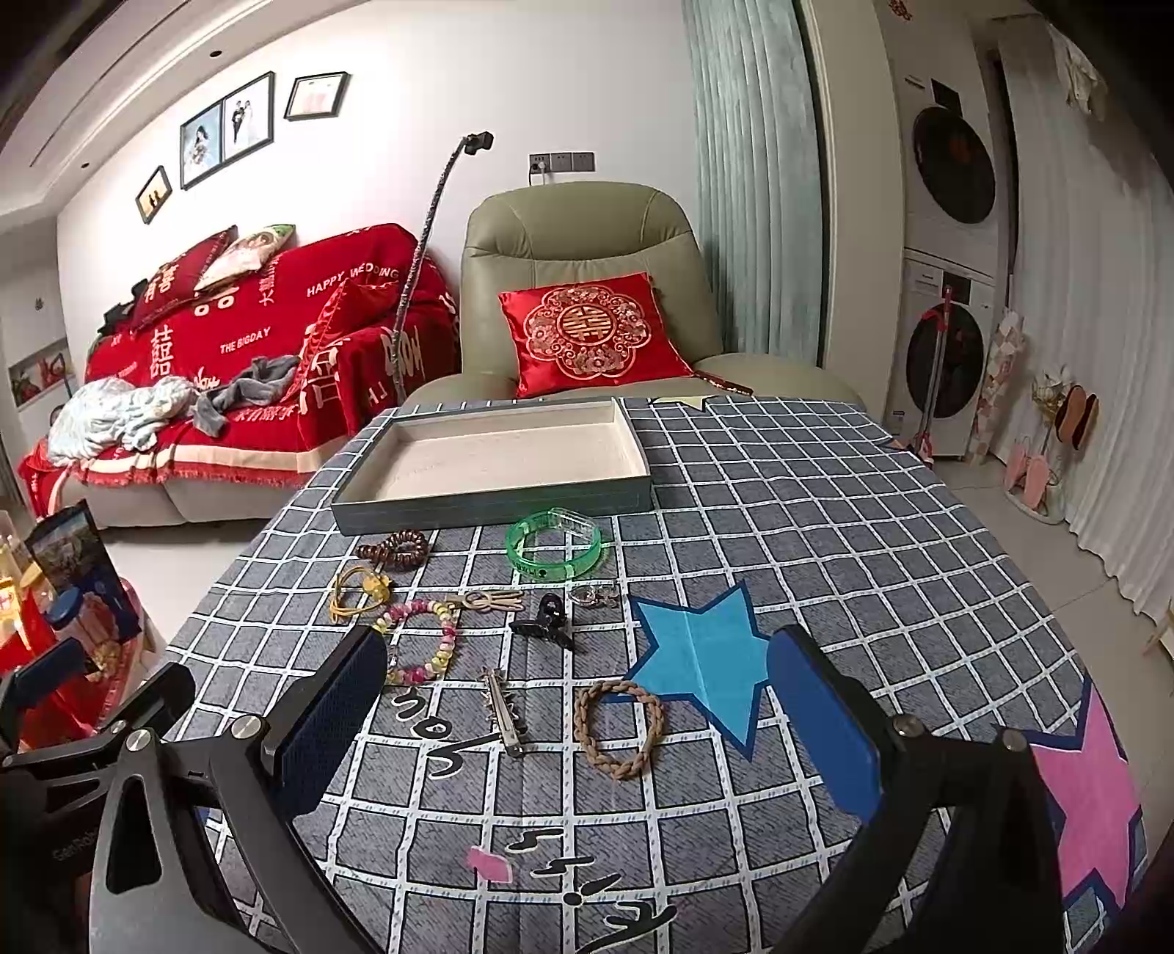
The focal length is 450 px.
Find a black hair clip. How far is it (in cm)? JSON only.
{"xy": [548, 627], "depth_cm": 26.9}
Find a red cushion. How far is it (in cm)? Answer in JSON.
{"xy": [588, 332], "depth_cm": 103.3}
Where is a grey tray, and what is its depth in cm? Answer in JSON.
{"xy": [486, 465], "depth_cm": 48.0}
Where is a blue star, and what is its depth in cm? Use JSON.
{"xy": [706, 657], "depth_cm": 25.6}
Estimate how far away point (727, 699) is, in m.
0.23
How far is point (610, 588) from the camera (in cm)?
31.3
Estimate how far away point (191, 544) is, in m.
1.31
